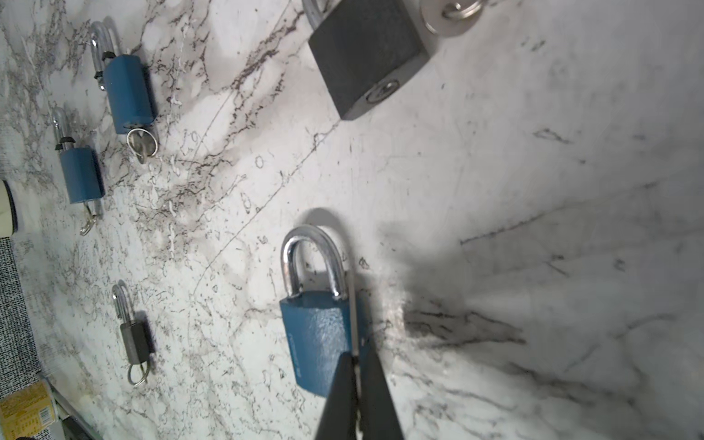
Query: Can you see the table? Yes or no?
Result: yes
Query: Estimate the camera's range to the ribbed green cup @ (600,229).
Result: can't see any ribbed green cup
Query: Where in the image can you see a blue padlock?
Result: (317,340)
